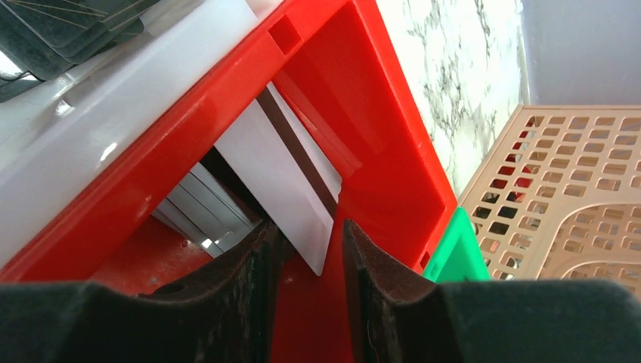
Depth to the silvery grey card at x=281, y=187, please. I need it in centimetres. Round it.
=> The silvery grey card at x=281, y=187 appears at a camera distance of 16 centimetres.
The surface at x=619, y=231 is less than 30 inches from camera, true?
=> Yes.
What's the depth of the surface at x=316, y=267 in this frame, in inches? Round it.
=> The depth of the surface at x=316, y=267 is 7 inches.
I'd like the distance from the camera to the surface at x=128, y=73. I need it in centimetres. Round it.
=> The camera is separated from the surface at x=128, y=73 by 6 centimetres.
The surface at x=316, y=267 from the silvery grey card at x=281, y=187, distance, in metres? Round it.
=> The actual distance between the surface at x=316, y=267 and the silvery grey card at x=281, y=187 is close to 0.05 metres.
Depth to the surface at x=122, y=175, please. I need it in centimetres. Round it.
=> From the viewpoint of this photo, the surface at x=122, y=175 is 6 centimetres away.
